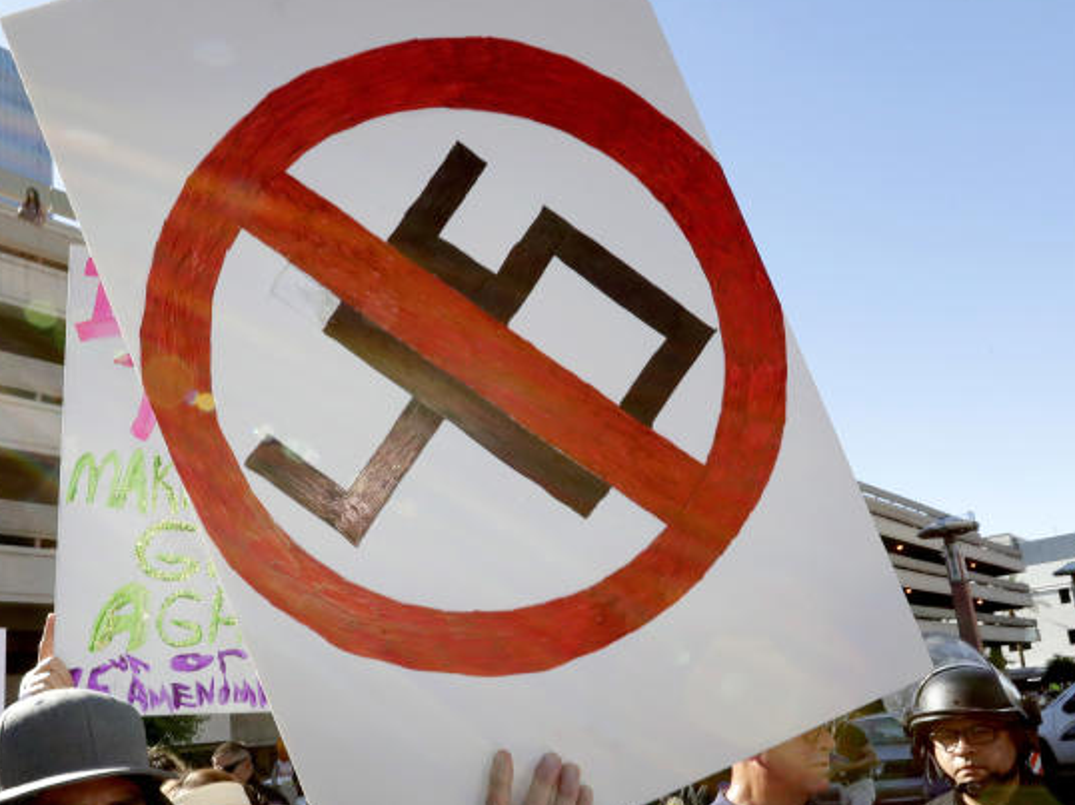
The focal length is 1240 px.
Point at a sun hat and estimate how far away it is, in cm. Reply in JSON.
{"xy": [64, 744], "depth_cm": 165.6}
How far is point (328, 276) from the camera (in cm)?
128.2
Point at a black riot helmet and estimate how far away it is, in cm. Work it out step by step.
Location: (964, 700)
Edge pixels: (904, 714), (1020, 694)
Size in pixels = √((1020 - 904)² + (714 - 694)²) = 118 px
True size ≈ 26.1 cm
Depth = focal length × true size / size in pixels = 1240 × 26.1 / 118 = 274.3 cm
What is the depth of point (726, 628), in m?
1.280
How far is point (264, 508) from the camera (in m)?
1.228
